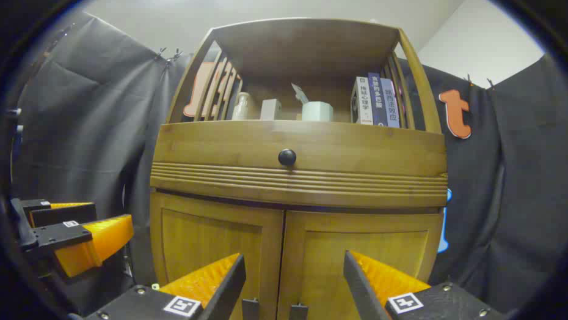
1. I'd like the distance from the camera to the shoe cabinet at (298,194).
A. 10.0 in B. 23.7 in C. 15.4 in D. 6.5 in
A
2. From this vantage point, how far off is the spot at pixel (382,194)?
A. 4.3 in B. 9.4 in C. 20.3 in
B
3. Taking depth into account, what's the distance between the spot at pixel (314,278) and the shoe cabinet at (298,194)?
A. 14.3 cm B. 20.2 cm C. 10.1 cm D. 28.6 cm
A
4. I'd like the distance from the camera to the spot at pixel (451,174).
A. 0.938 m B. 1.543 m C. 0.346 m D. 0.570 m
D
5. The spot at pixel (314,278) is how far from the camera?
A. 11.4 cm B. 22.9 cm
B
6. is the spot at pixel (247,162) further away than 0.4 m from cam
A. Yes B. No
B
